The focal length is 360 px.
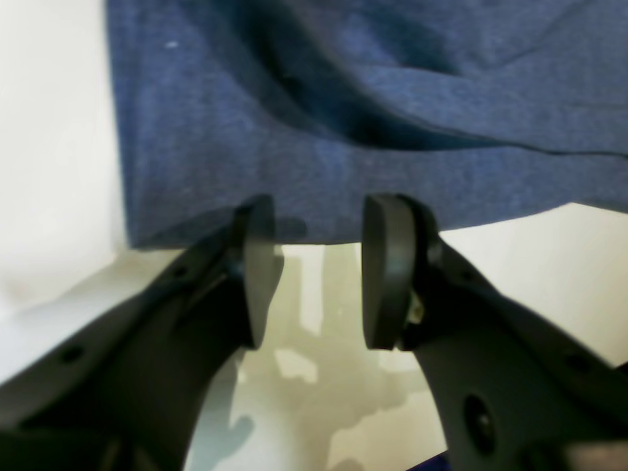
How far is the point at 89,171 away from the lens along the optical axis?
124 millimetres

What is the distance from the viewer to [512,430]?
6.2 centimetres

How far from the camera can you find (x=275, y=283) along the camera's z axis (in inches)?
6.14

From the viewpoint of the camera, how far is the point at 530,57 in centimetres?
20.8

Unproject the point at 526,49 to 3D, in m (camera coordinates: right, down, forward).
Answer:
(0.125, -0.110, 0.205)

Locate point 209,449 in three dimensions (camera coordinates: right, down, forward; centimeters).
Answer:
(-4.4, 9.0, 15.3)

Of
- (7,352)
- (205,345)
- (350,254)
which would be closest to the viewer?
(205,345)

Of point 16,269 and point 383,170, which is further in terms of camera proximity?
point 383,170

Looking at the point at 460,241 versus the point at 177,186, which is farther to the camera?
the point at 460,241

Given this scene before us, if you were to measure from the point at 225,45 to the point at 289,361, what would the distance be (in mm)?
132

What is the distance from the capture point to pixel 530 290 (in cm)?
23.8

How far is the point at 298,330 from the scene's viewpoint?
16.4 centimetres

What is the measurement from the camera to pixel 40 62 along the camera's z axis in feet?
0.38

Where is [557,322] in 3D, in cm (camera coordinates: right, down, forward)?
(18.3, 6.6, 26.0)

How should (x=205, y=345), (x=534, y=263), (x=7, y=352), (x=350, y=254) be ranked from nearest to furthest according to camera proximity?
(x=205, y=345), (x=7, y=352), (x=350, y=254), (x=534, y=263)

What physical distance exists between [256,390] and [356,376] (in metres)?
0.05

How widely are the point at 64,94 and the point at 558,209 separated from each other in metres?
0.28

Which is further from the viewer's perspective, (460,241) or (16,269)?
(460,241)

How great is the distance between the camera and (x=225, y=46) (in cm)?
13.3

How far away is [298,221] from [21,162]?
0.09m

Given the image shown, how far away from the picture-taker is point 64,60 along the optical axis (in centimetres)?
11.7

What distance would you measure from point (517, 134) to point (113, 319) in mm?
194

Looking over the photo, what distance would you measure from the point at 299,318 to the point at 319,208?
0.166 feet
